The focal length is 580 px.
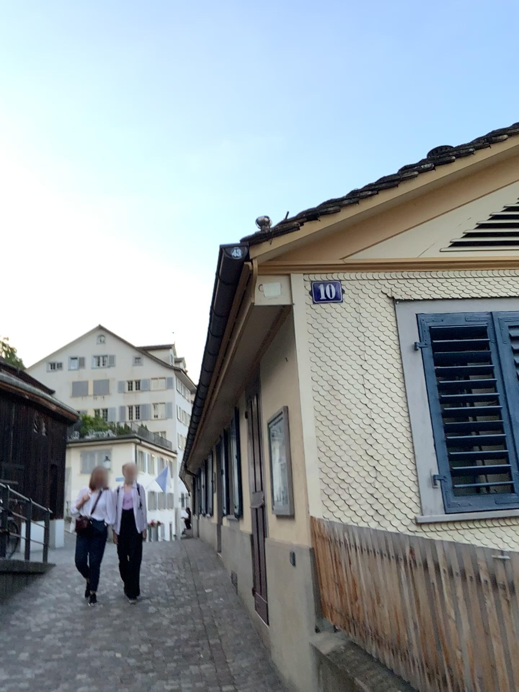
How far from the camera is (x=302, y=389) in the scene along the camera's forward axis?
3.61m

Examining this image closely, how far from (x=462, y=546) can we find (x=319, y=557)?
1.63 meters

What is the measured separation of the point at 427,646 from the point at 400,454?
1.67 m

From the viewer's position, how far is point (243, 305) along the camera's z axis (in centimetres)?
418

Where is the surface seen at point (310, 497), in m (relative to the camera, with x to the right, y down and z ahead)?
(0.31, 0.94, 3.43)

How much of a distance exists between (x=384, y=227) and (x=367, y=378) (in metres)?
1.10

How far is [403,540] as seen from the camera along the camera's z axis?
2105 mm

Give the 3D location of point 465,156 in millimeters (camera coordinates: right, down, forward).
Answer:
(1419, -1249, 3965)

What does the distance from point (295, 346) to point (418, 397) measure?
0.85 meters

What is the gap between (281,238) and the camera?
3736mm

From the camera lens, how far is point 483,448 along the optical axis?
3727 mm

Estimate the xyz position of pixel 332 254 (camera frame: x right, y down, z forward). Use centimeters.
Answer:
(51, -58, 393)

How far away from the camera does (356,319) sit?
3.80 meters

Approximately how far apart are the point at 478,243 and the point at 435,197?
46cm

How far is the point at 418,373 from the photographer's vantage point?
3.71 meters

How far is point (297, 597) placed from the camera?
344 cm

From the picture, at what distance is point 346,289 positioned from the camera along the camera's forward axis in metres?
3.88
